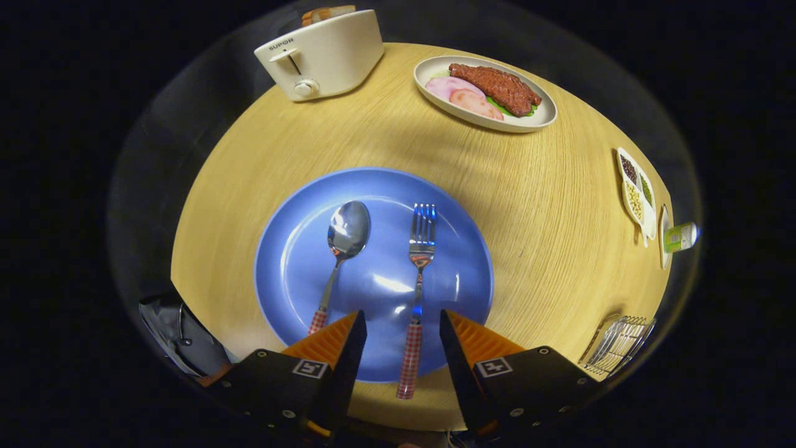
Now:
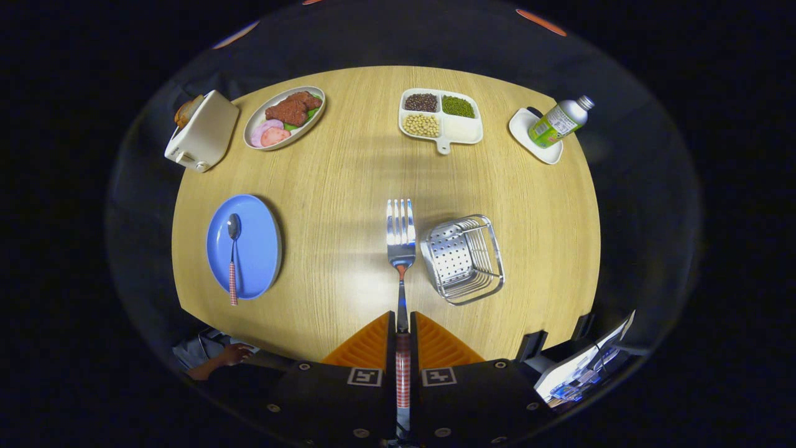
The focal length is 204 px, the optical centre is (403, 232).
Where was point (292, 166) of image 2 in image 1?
[509, 172]
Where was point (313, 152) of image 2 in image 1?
[543, 168]
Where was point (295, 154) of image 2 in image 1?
[513, 155]
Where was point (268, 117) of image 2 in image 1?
[457, 75]
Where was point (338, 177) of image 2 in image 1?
[573, 230]
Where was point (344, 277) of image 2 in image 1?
hidden
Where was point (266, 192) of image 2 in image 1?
[447, 193]
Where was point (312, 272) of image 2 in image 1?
hidden
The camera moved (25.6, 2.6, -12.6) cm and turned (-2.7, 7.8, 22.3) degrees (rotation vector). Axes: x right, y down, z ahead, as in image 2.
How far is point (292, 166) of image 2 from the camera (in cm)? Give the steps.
Match in image 1: (509, 172)
Lens distortion: too large to triangulate
Depth by eye ~ 31.9 cm
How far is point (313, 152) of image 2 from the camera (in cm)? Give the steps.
Match in image 1: (543, 168)
Lens distortion: too large to triangulate
Depth by eye ~ 32.1 cm
